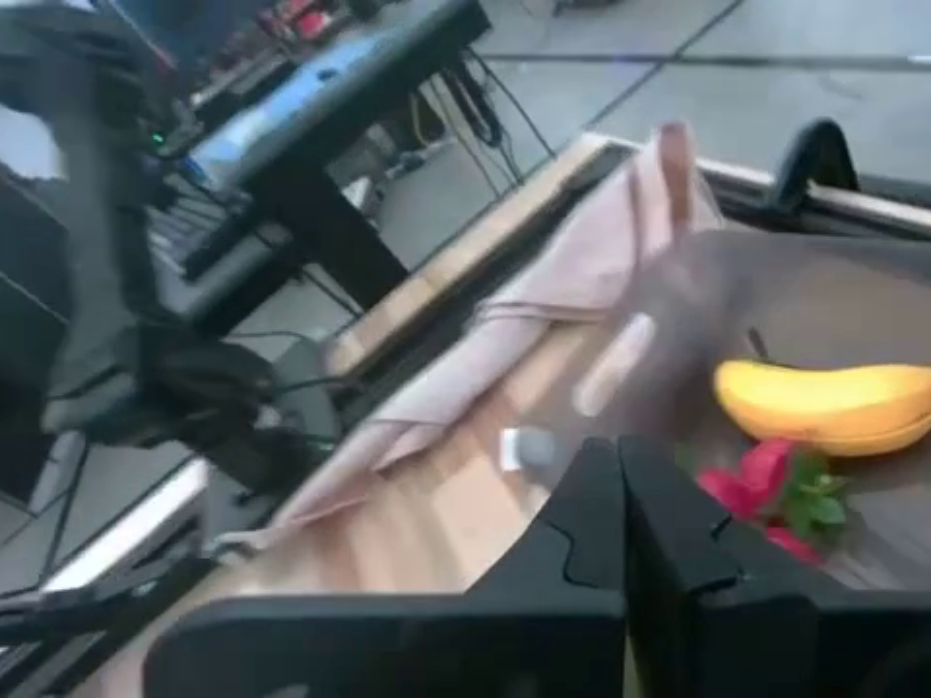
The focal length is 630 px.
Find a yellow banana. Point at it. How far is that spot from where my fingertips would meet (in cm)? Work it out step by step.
Where the fingertips would meet: at (614, 461), depth ≈ 10.9 cm
Yellow banana: at (858, 410), depth ≈ 24.5 cm
Forward = object depth - fingertip depth = 24.5 - 10.9 = 13.6 cm
Right of the fingertips ≈ 10.8 cm
Down from the fingertips ≈ 0.3 cm
Distance = √(forward² + right² + down²) = √(13.6² + 10.8² + 0.3²) = 17.4 cm
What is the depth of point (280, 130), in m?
0.758
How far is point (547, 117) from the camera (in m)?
3.221
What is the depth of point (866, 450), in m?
0.250
